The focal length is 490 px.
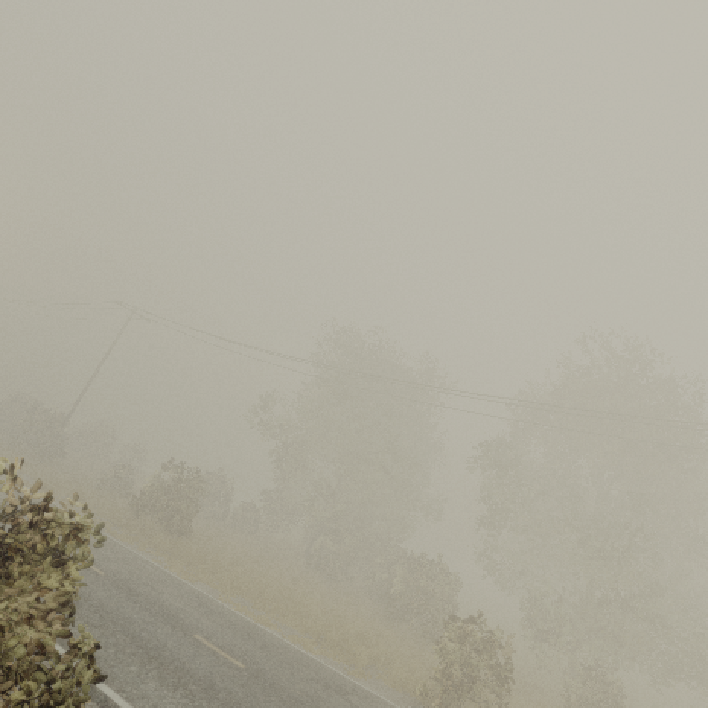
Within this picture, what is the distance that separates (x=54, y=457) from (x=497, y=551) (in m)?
29.5

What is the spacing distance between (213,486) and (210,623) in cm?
2237

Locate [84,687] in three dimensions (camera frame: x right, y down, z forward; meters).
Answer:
(-3.01, 3.76, 6.06)

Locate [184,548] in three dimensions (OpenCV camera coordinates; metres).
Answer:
(-7.48, 8.75, 23.34)

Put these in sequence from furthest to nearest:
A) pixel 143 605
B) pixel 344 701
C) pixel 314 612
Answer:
pixel 314 612 → pixel 143 605 → pixel 344 701

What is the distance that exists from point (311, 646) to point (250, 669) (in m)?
4.56

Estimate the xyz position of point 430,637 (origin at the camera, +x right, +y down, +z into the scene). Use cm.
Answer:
(337, 1203, 2159)

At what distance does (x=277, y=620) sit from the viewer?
1836 centimetres

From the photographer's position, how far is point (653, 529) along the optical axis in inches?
1063

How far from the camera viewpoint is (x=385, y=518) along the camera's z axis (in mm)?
33939

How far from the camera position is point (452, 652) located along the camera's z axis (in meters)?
14.7

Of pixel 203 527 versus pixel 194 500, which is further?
pixel 203 527

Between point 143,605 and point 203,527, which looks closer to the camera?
point 143,605

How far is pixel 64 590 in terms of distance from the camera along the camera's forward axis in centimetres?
613

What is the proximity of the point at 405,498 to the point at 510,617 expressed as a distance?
17.8m

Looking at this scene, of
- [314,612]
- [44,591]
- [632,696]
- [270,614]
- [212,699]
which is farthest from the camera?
[632,696]

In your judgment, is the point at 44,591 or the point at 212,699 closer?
the point at 44,591

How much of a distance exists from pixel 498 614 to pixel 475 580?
31.2 metres

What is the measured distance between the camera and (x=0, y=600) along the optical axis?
6041 millimetres

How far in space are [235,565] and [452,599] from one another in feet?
33.7

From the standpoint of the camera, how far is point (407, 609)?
2306 cm

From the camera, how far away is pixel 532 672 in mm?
23508
